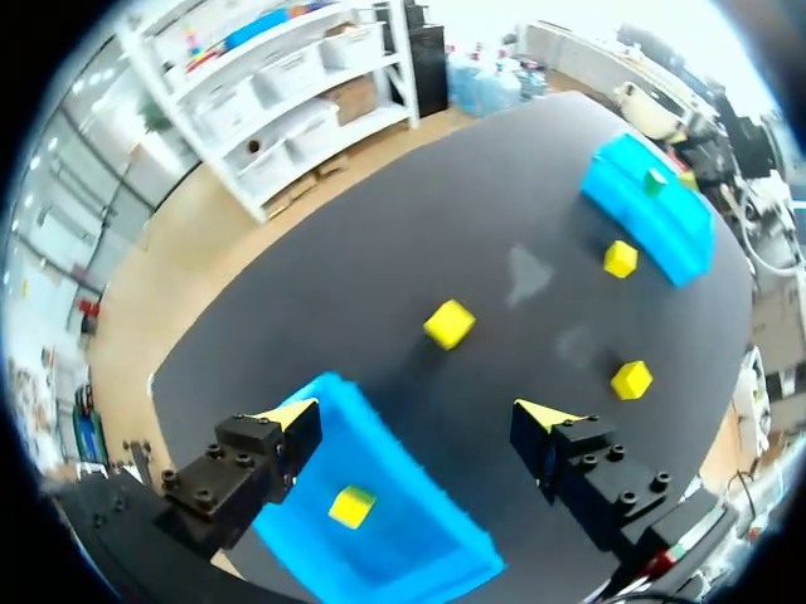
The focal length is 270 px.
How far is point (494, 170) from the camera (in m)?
0.333
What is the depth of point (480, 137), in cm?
36.2
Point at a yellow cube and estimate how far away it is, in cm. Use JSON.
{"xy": [451, 321], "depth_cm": 24.1}
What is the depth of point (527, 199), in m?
0.312
